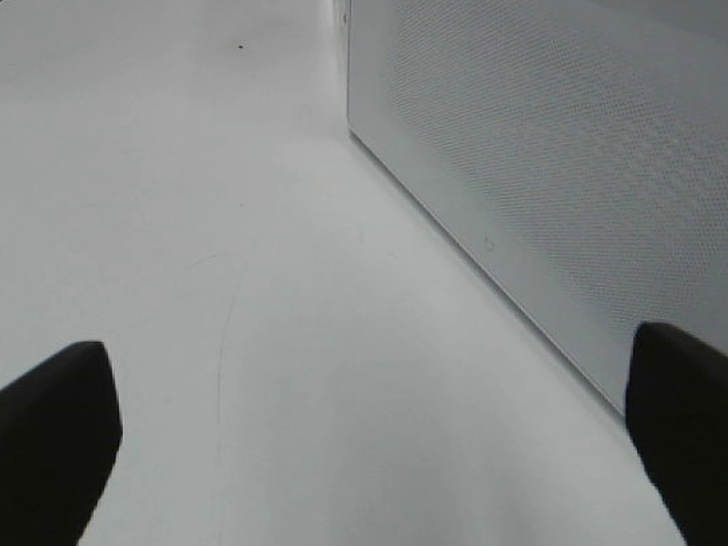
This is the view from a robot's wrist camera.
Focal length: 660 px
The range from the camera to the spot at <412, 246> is 482 mm.
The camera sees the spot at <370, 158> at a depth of 538 mm.
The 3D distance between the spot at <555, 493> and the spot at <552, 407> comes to 52 mm.
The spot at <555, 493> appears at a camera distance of 377 mm.
